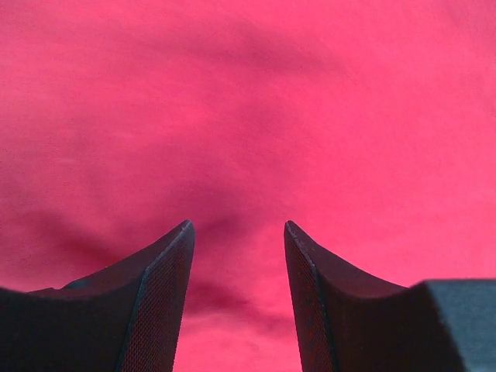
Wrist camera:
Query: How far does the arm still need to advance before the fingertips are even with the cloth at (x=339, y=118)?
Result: 6.4 centimetres
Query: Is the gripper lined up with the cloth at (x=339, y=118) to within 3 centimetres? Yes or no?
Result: no
